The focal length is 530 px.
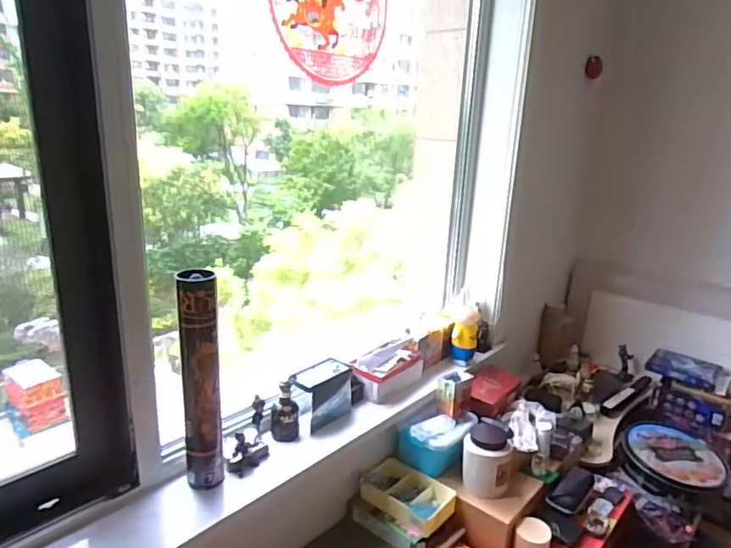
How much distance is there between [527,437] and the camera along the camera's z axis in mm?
1262

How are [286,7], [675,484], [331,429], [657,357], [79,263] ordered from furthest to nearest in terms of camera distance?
[657,357], [675,484], [331,429], [286,7], [79,263]

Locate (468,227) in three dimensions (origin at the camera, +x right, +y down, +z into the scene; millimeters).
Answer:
(308, -138, 1572)

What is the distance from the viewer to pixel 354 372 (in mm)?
1247

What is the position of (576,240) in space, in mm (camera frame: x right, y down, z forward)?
(823, -131, 2056)

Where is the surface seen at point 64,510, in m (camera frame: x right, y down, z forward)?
(-0.511, 0.401, 0.893)

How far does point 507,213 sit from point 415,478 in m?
0.762

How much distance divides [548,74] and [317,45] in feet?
3.801

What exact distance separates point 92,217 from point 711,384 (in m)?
1.721

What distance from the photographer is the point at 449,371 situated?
4.446 ft

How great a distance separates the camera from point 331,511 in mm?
1181

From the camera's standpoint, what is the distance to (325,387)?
115.0 cm

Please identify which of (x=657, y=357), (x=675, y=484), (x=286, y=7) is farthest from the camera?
(x=657, y=357)

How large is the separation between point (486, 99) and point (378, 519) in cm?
111.9

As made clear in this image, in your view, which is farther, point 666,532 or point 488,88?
point 488,88

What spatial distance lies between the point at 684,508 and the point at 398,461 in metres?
0.727

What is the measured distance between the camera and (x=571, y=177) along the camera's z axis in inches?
78.95

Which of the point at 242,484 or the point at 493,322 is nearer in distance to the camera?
the point at 242,484

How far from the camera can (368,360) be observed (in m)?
1.259

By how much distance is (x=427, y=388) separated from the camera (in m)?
1.298

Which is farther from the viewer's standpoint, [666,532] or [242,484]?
[666,532]

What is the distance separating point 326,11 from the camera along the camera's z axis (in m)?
1.025

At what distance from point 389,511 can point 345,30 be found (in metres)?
1.028
